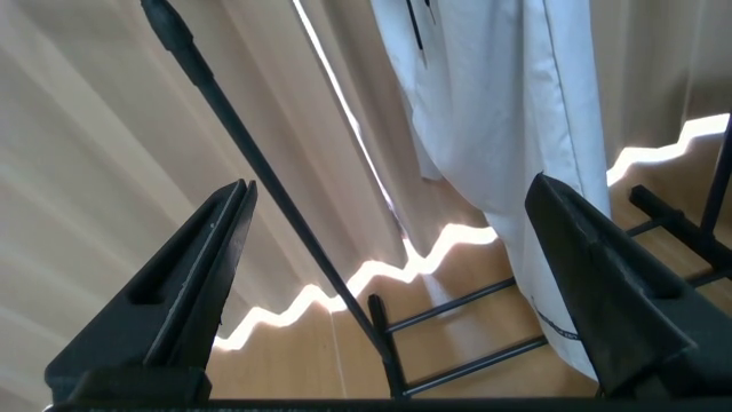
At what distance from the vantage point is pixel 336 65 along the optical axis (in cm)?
68.0

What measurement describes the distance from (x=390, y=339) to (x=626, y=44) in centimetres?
83.2

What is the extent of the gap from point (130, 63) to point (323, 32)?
32.3 cm

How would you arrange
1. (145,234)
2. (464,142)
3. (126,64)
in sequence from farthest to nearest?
1. (145,234)
2. (126,64)
3. (464,142)

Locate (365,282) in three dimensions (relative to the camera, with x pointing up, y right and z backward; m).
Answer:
(-0.215, 0.010, -1.058)

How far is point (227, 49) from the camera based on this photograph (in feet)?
2.116

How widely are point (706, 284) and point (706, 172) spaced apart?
0.308 meters

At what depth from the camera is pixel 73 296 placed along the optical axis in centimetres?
89.1

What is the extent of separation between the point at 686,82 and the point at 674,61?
3.04 inches

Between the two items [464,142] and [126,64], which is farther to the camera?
[126,64]

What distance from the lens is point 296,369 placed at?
987mm

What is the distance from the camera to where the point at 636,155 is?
920mm

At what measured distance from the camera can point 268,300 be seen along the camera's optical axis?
1.041 m

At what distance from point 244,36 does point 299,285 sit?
654mm

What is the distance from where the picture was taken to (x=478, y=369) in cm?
81.5

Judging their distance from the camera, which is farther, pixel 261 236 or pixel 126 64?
pixel 261 236

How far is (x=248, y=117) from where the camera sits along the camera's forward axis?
717 millimetres

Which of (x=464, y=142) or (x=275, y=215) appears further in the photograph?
(x=275, y=215)

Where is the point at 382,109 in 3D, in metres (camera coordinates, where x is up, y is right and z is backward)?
(0.198, 0.042, -0.765)

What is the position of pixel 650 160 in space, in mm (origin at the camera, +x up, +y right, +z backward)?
(115, 734, -938)

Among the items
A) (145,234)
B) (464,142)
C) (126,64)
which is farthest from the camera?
(145,234)

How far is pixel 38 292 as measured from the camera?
86.5cm

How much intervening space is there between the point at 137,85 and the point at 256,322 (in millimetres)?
723
